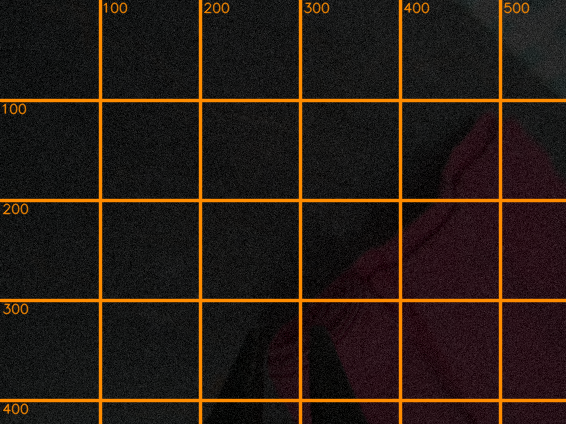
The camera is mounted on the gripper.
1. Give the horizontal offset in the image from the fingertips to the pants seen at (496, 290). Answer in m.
right by 0.171m
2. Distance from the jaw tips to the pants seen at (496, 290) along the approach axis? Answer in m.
about 0.112m
